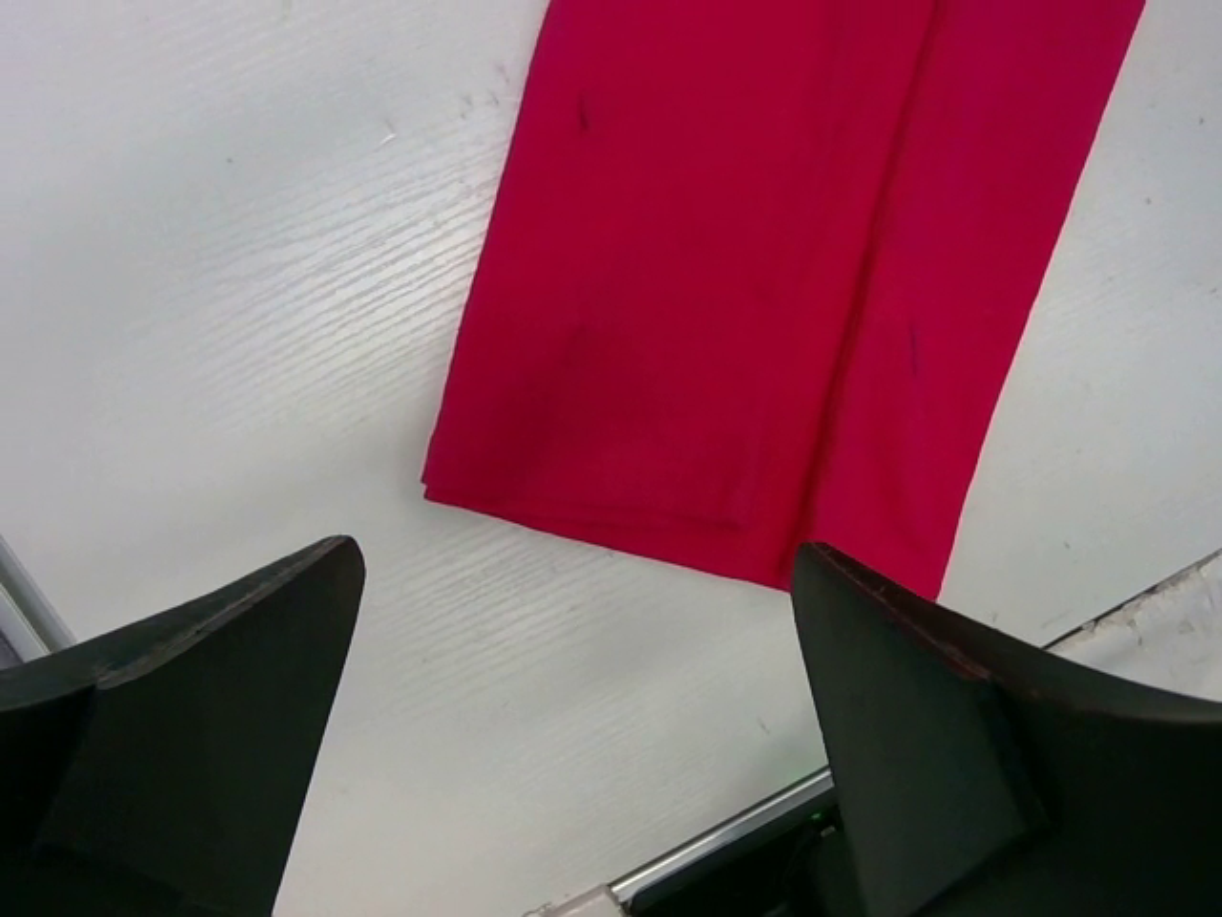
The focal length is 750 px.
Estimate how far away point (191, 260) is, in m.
0.272
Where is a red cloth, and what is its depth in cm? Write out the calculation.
Position in the image: (778, 218)
Endpoints: (504, 174), (1026, 314)
Size in the image = sqrt((1026 - 504)^2 + (314 - 174)^2) = 540 px
Real size: about 22.5 cm
Depth = focal length * real size / size in the image = 750 * 22.5 / 540 = 31.2 cm
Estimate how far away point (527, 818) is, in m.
0.330
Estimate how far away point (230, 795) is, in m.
0.098
